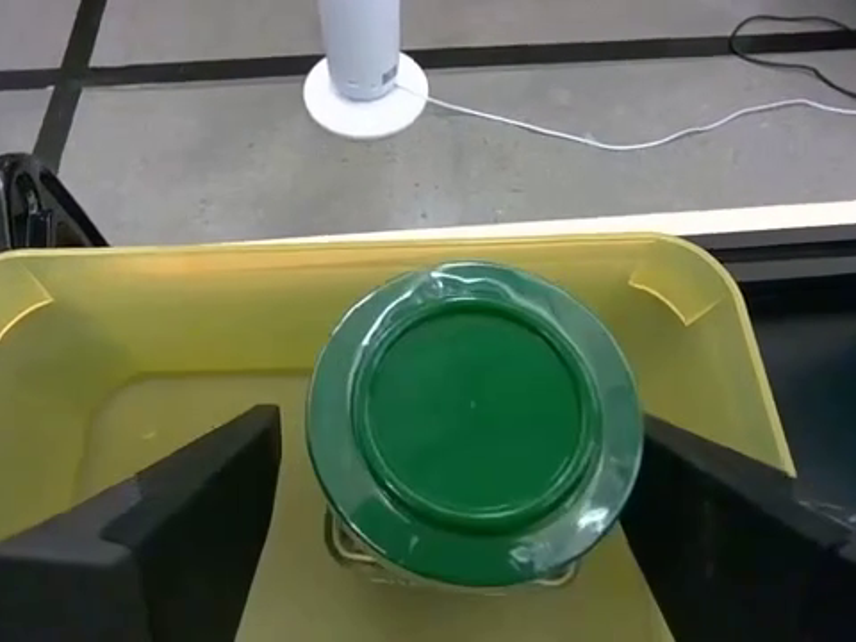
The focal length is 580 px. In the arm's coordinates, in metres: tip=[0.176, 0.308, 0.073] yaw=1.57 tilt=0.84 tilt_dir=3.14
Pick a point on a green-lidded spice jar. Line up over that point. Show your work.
Green-lidded spice jar: pixel (475, 416)
Where the gripper would land: (444, 427)
Offset right in the picture ~ 0.001 m
Offset up in the picture ~ -0.010 m
Picture right, in the arm's axes = (cos(yaw), sin(yaw)) = (cos(1.57), sin(1.57)) = (0.001, 1.000)
Picture up, in the arm's axes = (-sin(yaw), cos(yaw)) = (-1.000, 0.001)
Move = offset right * picture right + offset up * picture up = 0.001 * (0.001, 1.000) + (-0.010) * (-1.000, 0.001) = (0.010, 0.001) m
New position = tip + move = (0.176, 0.308) + (0.010, 0.001) = (0.186, 0.309) m
Length of the move = sqrt(0.010**2 + 0.001**2) = 0.010 m
Lined up before the move (within 0.02 m)? 0.010 < 0.02, so yes
